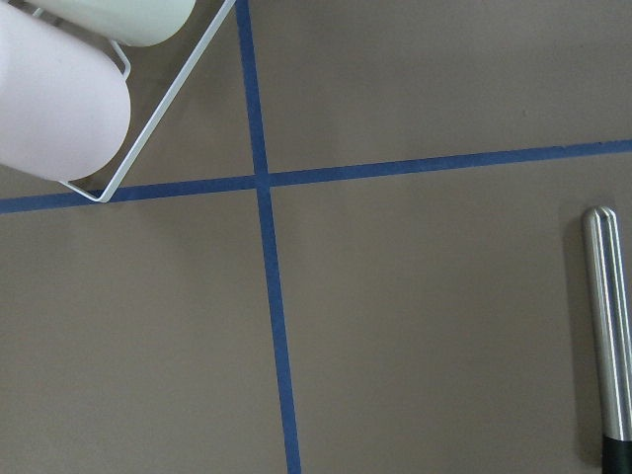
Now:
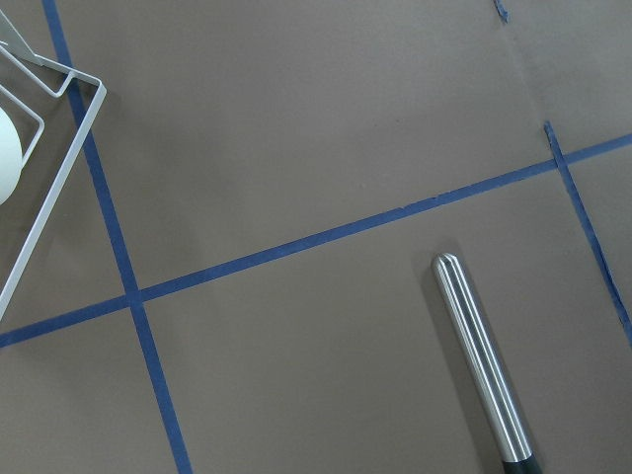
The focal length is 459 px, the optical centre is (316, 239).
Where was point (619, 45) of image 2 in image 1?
out of view
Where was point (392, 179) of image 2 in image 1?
[561, 111]
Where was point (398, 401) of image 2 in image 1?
[509, 350]
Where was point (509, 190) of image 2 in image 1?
out of view
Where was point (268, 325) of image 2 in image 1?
[392, 240]
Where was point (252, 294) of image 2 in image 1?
[382, 204]
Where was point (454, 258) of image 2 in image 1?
[613, 214]
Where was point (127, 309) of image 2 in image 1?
[253, 191]
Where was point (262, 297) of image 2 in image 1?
[392, 210]
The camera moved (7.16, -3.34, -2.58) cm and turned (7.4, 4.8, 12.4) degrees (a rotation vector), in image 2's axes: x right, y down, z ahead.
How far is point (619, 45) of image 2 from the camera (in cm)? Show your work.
In image 1: out of view, so can't triangulate
Estimated depth ≈ 47.0 cm
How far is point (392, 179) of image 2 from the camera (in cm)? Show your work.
In image 1: (561, 111)
Lens distortion: small
With the camera's turn undone = (561, 111) rotated by (-7.4, -4.8, -12.4) degrees = (483, 134)
Parallax in x = 483 - 392 = 91 px
Pixels from centre = 483 - 316 = 167 px
Depth = (focal length * move right - pixels from centre * move ahead) / parallax = (459 * 7.16 - 167 * (-2.58)) / 91 = (3286.44 - (-430.86)) / 91 = 3717.3 / 91 = 40.8 cm
